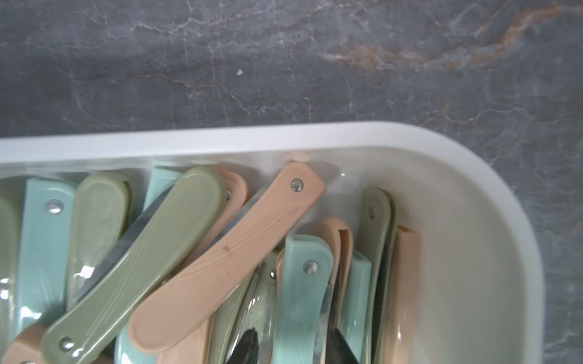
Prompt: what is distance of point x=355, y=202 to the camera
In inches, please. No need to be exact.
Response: 5 in

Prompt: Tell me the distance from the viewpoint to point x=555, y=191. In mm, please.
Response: 126 mm

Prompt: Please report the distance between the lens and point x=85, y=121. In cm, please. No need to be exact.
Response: 12 cm

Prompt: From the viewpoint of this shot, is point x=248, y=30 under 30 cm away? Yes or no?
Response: Yes

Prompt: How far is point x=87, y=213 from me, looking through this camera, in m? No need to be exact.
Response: 0.10 m

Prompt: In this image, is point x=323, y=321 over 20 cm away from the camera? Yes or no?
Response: No

